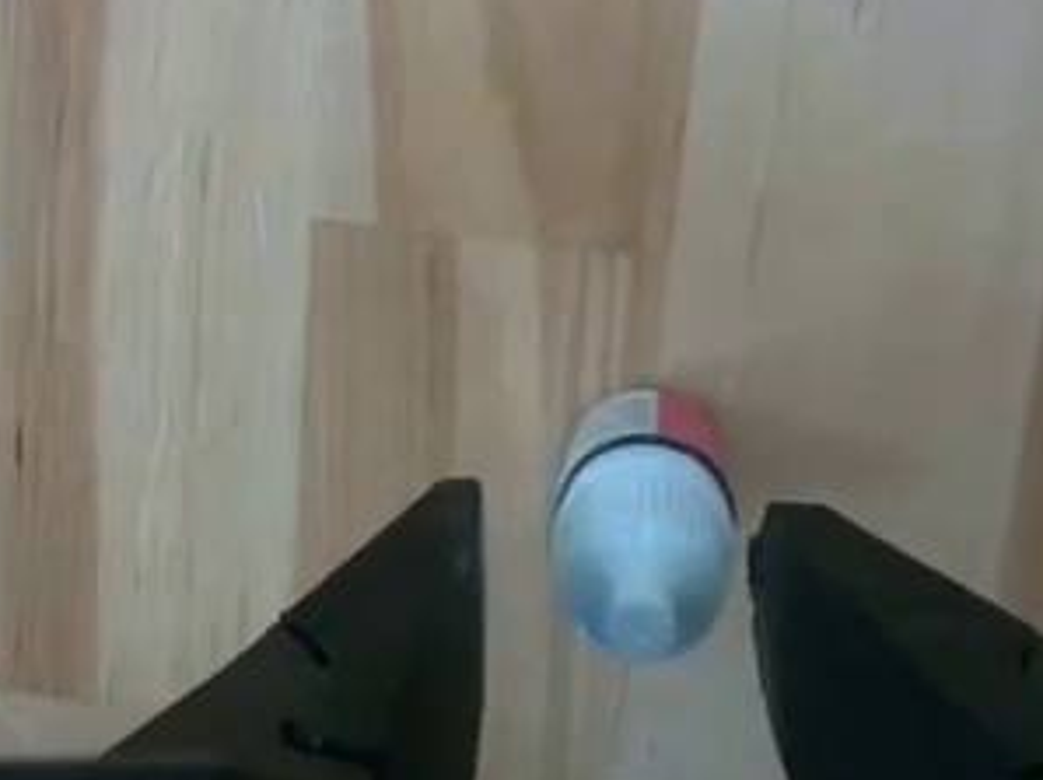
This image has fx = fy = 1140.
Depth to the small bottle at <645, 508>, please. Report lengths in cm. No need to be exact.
Around 11 cm
